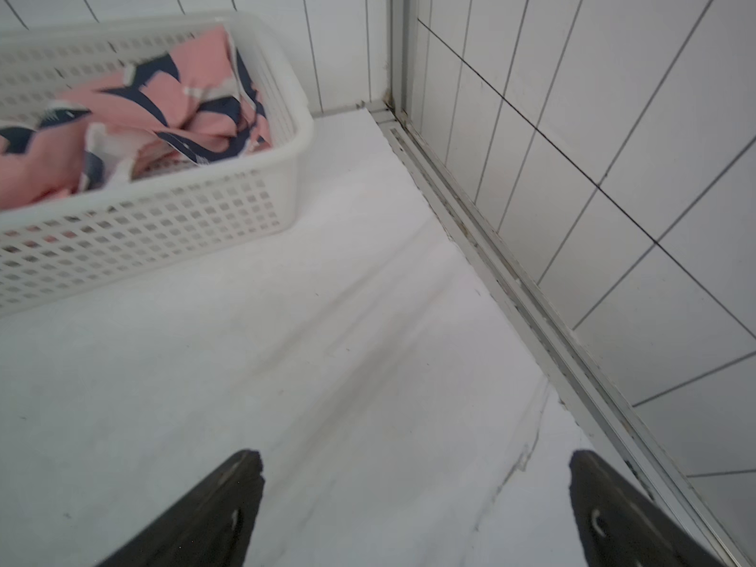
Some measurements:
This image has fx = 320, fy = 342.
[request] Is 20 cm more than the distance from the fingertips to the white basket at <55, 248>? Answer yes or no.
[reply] No.
